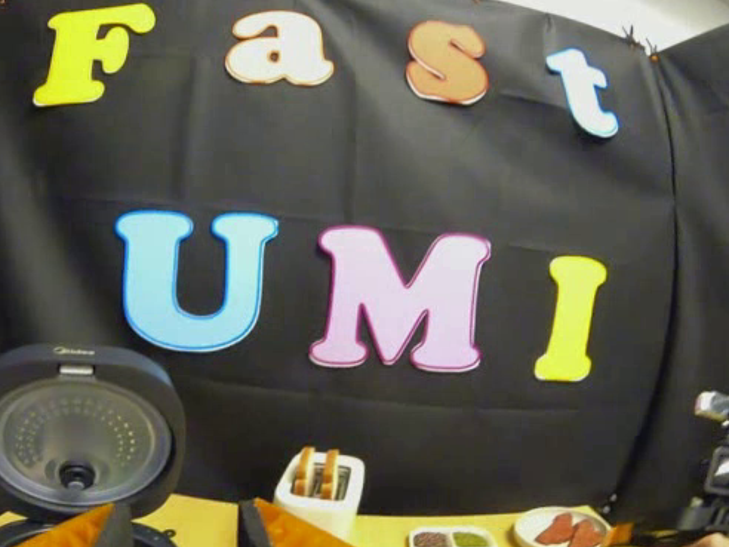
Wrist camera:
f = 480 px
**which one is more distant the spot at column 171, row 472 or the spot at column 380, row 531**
My answer is the spot at column 380, row 531.

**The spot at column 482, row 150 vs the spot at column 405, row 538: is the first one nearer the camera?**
no

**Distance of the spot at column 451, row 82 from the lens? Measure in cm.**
The spot at column 451, row 82 sits about 100.1 centimetres away.

